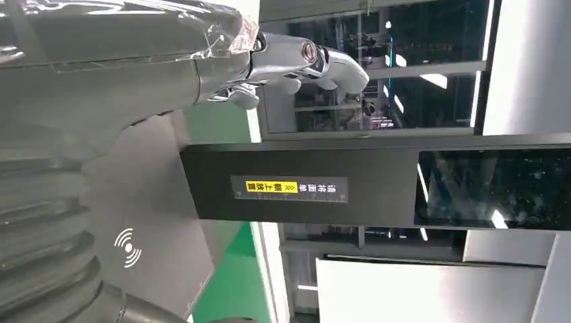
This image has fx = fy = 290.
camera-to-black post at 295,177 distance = 50 centimetres
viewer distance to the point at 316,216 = 53 centimetres
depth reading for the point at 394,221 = 49 centimetres
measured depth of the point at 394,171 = 46 centimetres
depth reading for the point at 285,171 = 50 centimetres
